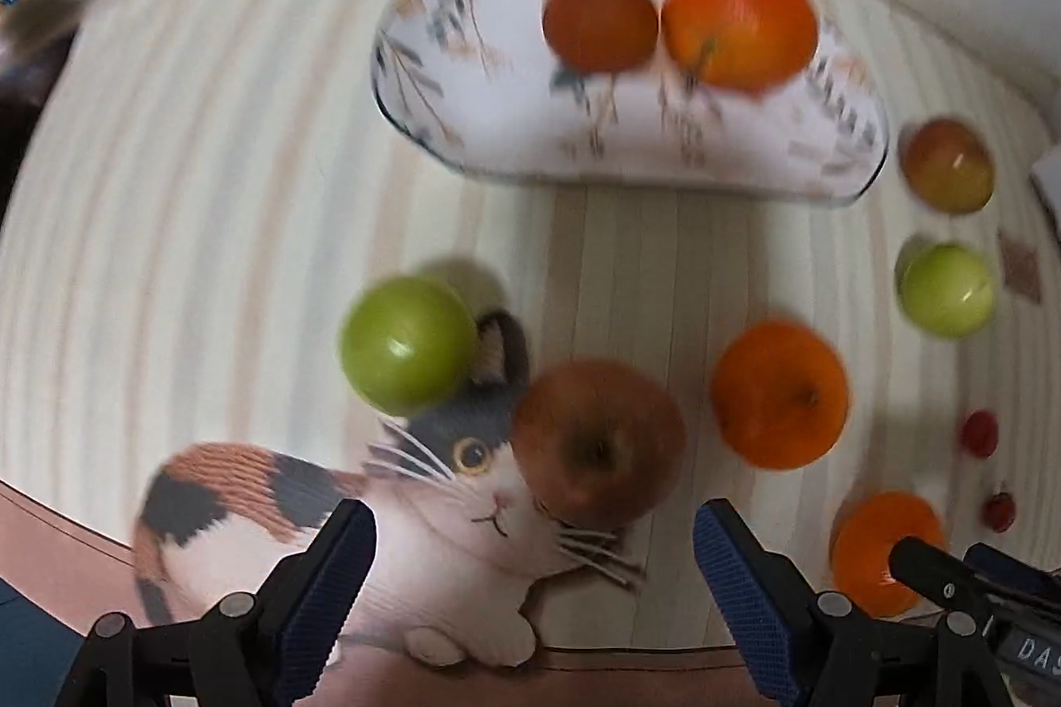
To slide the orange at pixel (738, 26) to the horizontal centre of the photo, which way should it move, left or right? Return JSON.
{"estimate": "left"}
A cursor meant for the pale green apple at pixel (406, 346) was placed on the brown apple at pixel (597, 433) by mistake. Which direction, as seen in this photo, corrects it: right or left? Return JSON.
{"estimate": "left"}
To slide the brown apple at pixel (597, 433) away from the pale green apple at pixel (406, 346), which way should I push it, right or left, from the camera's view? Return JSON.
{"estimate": "right"}
